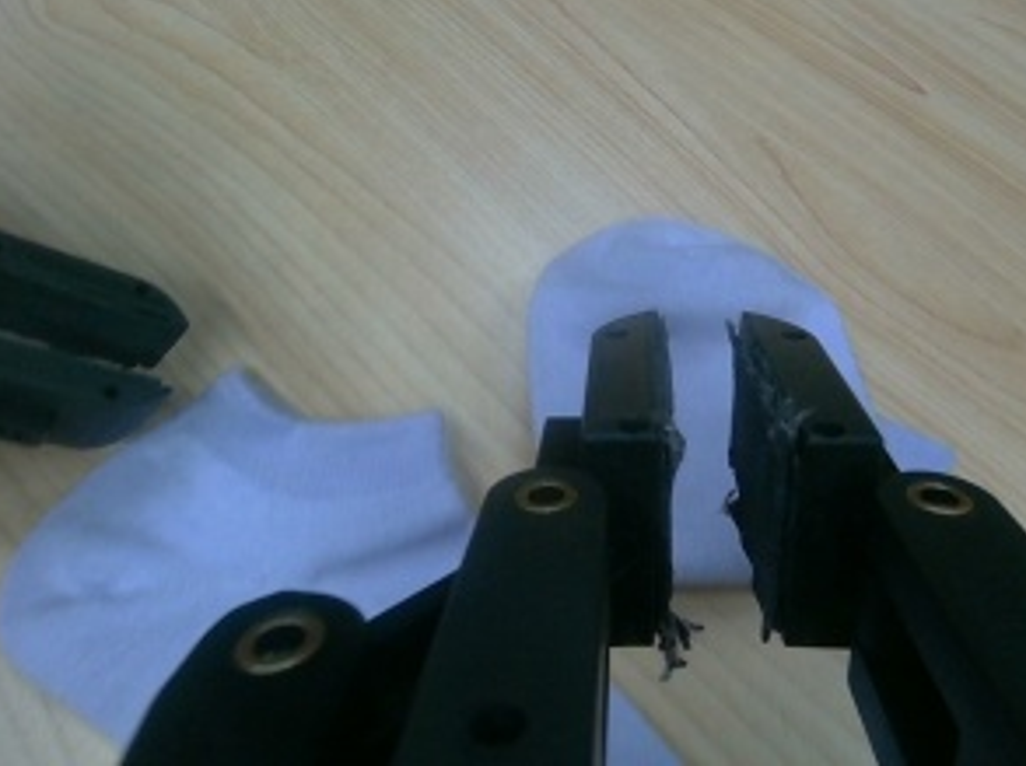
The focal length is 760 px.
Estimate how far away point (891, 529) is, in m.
0.067
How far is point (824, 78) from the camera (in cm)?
25.5
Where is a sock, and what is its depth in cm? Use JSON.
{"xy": [260, 501], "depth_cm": 17.3}
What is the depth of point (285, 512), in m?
0.172
